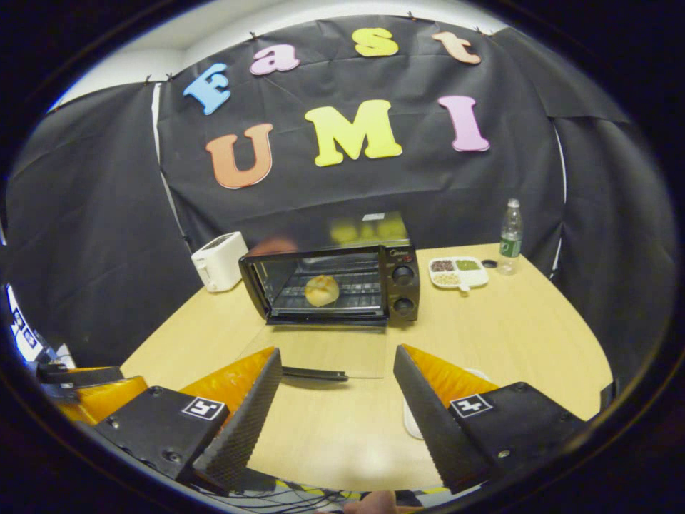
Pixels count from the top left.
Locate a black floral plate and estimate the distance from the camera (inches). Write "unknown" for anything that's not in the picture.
unknown
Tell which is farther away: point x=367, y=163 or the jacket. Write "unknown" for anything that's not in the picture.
unknown
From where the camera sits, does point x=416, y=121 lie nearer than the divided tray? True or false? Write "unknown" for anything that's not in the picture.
False.
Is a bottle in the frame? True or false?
True.
